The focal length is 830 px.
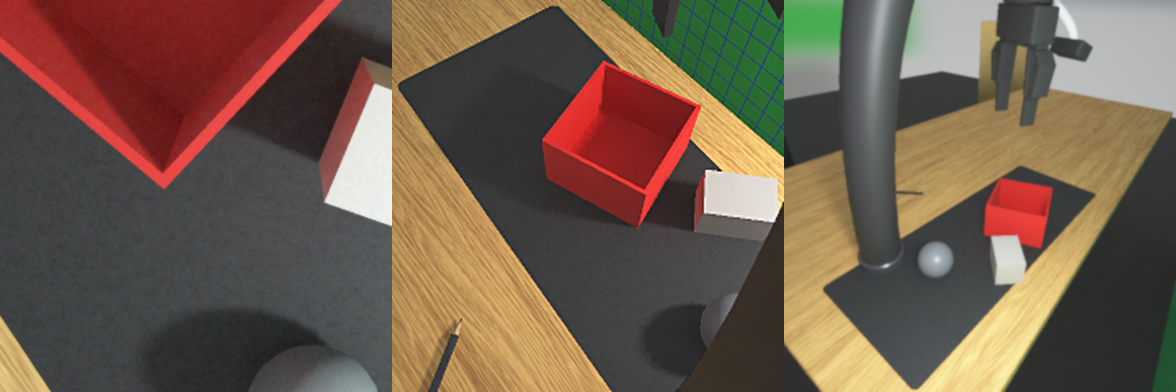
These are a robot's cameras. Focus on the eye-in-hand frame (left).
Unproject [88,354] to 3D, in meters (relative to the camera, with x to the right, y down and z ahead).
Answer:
(-0.055, 0.082, 0.435)

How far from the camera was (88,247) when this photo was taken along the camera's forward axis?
0.413 meters

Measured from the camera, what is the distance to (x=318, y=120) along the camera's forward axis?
0.380 m

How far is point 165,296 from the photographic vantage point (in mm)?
419

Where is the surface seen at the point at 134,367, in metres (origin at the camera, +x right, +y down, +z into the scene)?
(-0.032, 0.089, 0.436)

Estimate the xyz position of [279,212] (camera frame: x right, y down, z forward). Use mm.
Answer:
(40, 8, 398)

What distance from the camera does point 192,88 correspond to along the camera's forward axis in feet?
1.239

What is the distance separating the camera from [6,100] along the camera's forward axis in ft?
1.282

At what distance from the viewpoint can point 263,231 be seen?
1.319 ft

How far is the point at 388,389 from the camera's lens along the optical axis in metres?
0.428

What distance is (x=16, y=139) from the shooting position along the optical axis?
397 mm

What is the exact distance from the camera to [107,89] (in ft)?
1.094
